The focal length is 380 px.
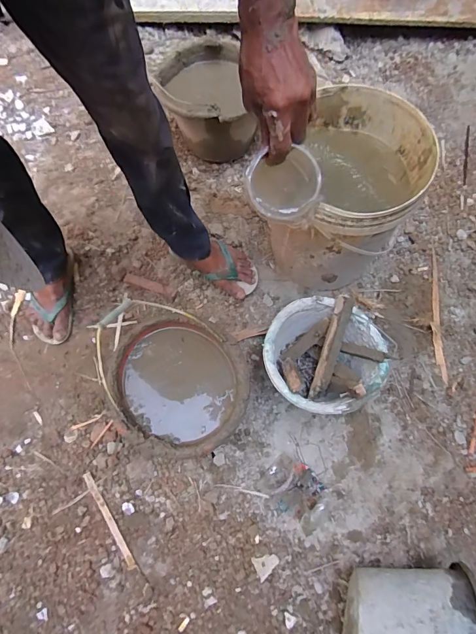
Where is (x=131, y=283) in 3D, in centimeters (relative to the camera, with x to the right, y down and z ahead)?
(-29.4, -9.1, 104.2)

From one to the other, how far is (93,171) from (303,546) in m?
1.16

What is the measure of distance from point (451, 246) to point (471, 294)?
0.505 feet

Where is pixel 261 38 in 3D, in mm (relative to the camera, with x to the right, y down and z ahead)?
(25, -287, 390)

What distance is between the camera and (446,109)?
1193 mm

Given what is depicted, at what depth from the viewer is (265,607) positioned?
81.9 centimetres

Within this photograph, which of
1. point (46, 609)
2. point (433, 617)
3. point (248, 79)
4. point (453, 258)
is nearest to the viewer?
point (248, 79)

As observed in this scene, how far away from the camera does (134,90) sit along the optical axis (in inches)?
21.97

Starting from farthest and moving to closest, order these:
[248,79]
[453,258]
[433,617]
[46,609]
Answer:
[453,258]
[46,609]
[433,617]
[248,79]

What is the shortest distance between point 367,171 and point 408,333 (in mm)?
426

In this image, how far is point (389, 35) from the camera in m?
1.27

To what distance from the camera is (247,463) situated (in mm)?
904

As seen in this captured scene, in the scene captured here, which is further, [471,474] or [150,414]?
[471,474]

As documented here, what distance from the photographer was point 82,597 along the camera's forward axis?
834mm

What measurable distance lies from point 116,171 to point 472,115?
1113 millimetres

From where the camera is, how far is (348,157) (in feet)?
2.85

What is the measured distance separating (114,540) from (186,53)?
1.29m

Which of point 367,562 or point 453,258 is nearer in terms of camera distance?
point 367,562

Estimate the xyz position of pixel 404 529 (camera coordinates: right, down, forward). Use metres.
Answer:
(0.377, 0.482, 0.858)

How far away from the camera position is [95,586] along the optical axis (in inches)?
32.98

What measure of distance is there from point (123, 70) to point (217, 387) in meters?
0.57

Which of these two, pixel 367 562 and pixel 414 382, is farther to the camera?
pixel 414 382

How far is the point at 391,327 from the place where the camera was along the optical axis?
1005mm
